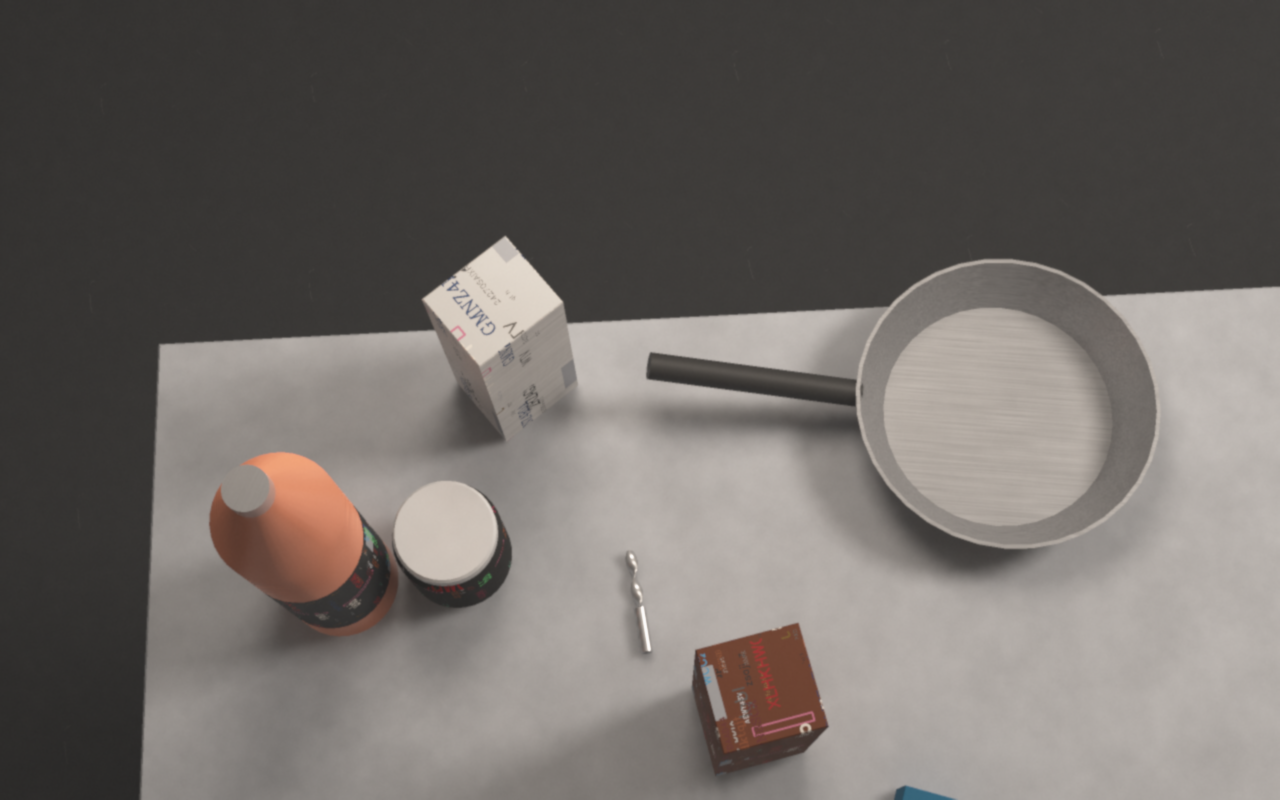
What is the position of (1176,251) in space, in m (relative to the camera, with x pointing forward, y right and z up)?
(2.129, 0.711, 0.197)

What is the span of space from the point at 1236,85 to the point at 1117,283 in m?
0.344

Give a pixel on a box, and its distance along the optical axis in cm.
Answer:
(504, 337), 113.5 cm

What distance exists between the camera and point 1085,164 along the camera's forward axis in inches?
85.34

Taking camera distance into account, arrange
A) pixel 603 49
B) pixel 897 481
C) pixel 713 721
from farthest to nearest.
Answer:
1. pixel 603 49
2. pixel 897 481
3. pixel 713 721

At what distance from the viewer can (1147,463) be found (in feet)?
4.116

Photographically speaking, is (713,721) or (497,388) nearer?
(713,721)

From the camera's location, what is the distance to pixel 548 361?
1.225 m

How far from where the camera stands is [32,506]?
6.745 ft

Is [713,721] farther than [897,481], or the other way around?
[897,481]

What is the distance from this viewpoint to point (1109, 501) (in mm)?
1257

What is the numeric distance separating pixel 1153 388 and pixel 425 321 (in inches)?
43.16

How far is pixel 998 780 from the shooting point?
1.230 m

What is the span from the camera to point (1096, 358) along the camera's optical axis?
4.328ft

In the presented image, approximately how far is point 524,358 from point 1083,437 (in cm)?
46.6

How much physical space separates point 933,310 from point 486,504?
0.408 m

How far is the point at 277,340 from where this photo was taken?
4.416ft

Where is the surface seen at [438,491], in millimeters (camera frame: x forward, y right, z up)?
(1205, -151, -69)
